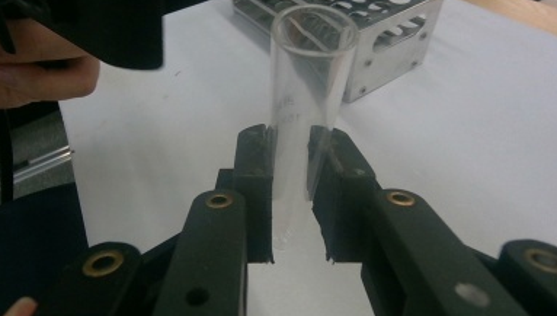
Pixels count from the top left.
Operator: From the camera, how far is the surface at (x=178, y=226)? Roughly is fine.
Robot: 24 cm
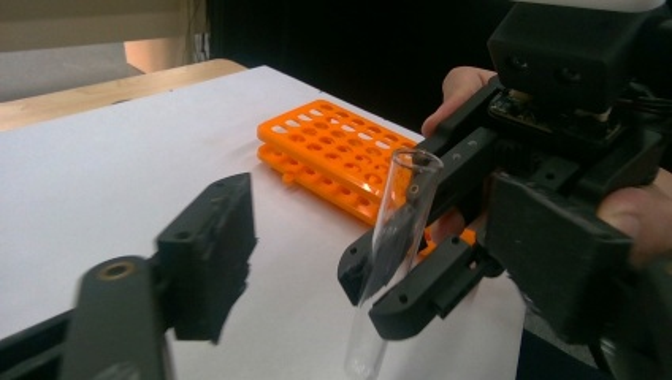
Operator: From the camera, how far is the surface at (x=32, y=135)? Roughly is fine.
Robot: 34 cm
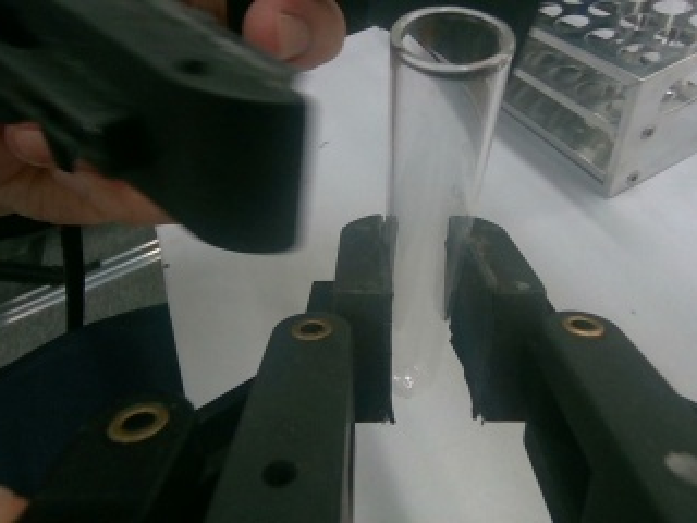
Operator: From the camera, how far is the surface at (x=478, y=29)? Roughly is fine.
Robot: 7 cm
